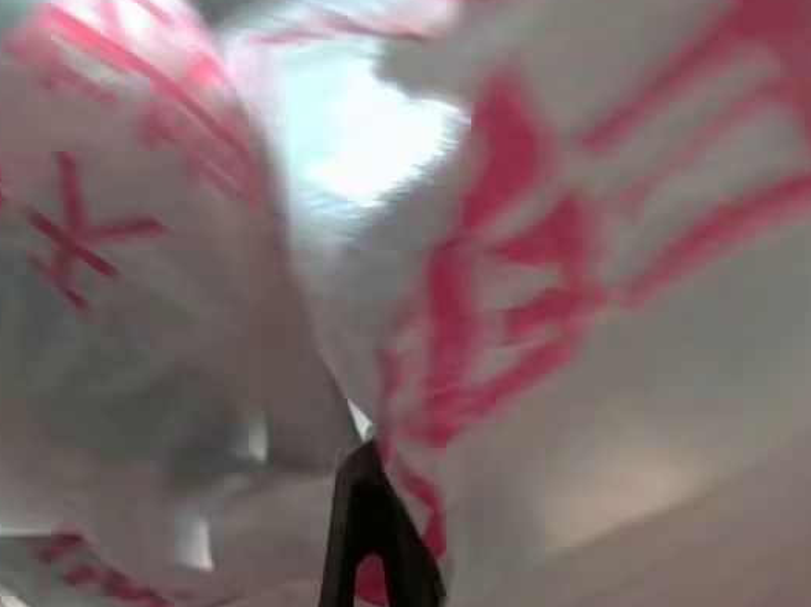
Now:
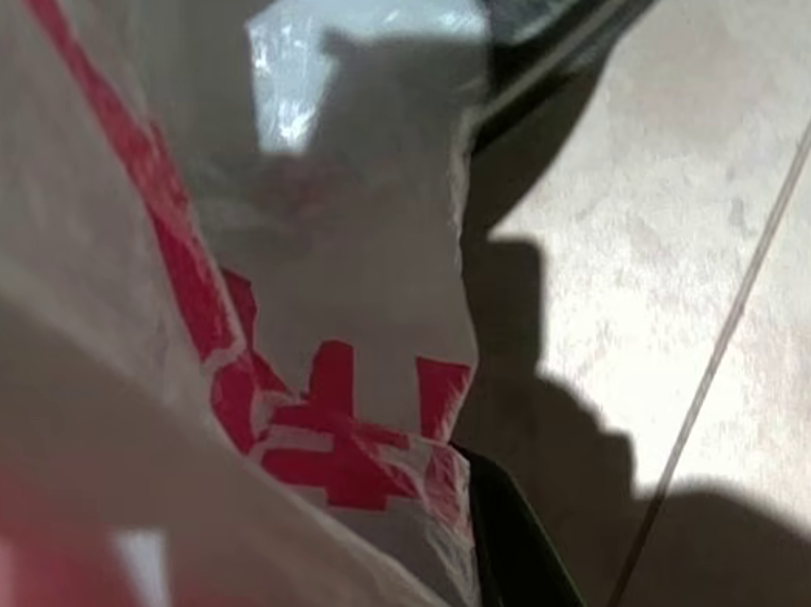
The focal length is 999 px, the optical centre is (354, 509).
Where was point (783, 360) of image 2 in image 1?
out of view
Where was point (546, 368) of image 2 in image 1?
out of view
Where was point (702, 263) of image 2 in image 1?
out of view
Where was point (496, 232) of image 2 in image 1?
out of view
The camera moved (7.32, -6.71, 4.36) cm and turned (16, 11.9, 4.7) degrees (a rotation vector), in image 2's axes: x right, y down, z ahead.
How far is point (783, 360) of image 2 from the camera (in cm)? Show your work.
In image 1: out of view, so can't triangulate
Depth ≈ 34.2 cm
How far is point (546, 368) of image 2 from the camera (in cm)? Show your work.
In image 1: out of view, so can't triangulate
Depth ≈ 35.7 cm
